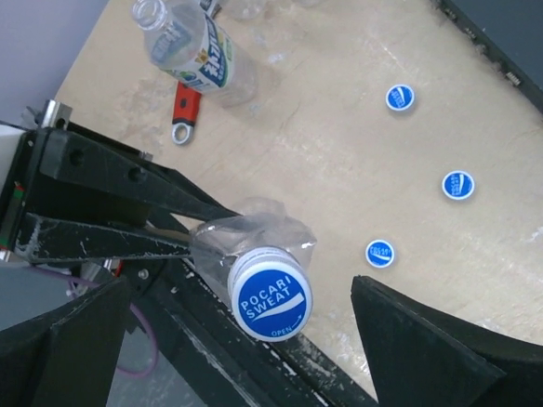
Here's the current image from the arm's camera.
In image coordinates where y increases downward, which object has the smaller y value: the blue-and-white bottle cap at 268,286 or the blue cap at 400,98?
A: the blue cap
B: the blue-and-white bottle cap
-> A
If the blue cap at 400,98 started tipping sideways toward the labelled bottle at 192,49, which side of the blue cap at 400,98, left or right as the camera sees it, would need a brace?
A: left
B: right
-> A
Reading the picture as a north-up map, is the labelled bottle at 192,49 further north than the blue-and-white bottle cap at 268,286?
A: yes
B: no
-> A
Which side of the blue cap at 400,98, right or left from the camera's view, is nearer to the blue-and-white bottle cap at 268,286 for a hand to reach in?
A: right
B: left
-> B
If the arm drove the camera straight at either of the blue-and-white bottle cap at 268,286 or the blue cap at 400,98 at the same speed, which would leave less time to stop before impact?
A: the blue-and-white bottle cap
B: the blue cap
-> A
